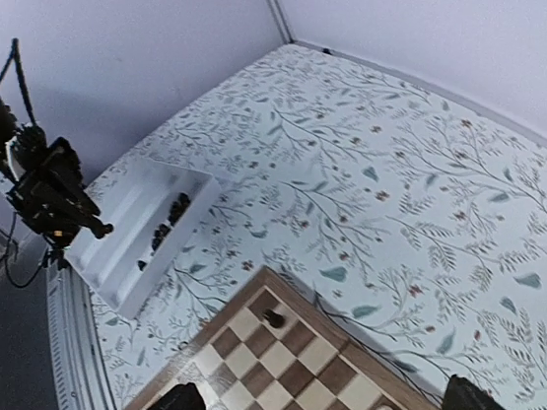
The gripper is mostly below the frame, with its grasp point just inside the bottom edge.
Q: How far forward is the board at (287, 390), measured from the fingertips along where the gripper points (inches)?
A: The fingertips would draw level with the board at (287, 390) after a forward move of 6 in.
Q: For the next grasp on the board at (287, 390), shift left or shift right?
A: To bring the tool in line with the board at (287, 390), nudge it left.
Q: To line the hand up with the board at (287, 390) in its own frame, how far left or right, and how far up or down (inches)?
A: To center the board at (287, 390) on the tool axis, the gripper moves 1 in left and 7 in down.
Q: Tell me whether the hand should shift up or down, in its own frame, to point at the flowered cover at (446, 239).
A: In the gripper frame, pointing straight at the flowered cover at (446, 239) requires the gripper to move down.
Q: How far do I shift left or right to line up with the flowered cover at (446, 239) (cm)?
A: With respect to the gripper tips, the lateral displacement of the flowered cover at (446, 239) is 15 cm right.
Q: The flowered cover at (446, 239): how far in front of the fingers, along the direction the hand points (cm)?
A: Counting only the direction the gripper points, the flowered cover at (446, 239) is ahead of the jaw tips by 27 cm.
